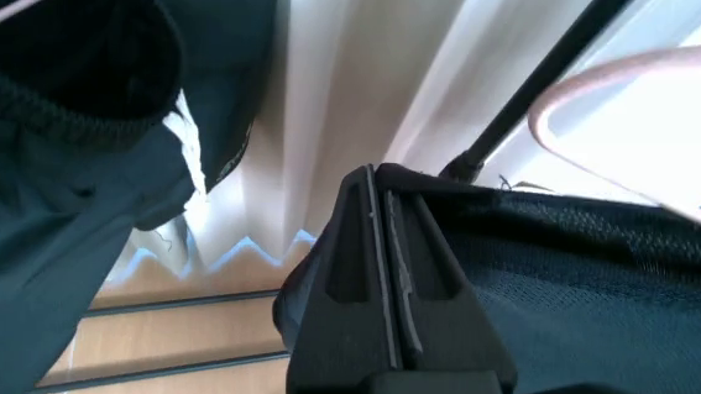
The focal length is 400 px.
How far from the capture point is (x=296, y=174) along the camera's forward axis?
76.9 centimetres

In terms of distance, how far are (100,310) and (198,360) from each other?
0.286m

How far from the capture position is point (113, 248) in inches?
14.60

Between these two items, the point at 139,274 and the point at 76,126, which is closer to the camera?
the point at 76,126

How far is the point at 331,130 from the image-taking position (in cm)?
71.7

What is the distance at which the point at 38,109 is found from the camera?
0.558 feet

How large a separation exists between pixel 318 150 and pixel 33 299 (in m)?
0.538

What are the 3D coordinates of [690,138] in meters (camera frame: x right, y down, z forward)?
(0.629, -0.108, 0.744)

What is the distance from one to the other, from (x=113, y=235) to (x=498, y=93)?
1.838 ft

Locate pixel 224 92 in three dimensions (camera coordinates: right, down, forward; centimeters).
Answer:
(-11.4, -9.6, 36.4)

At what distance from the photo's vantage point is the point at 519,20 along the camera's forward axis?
0.506 m

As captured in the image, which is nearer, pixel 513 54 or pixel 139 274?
pixel 513 54

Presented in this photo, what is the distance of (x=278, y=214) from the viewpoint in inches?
35.14

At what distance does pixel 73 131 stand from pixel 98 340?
1039 mm

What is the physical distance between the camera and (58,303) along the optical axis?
13.35 inches

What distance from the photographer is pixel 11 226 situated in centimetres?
23.8

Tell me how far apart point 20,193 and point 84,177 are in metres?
0.036

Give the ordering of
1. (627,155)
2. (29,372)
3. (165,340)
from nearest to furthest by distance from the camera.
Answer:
(29,372), (627,155), (165,340)

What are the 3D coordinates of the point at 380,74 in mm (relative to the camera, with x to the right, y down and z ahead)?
(42, -175, 576)

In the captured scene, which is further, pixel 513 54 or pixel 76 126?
pixel 513 54

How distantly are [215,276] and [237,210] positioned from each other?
0.982 ft

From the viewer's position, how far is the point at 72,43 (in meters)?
0.246

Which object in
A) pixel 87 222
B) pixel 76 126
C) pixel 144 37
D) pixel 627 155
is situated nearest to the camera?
pixel 76 126
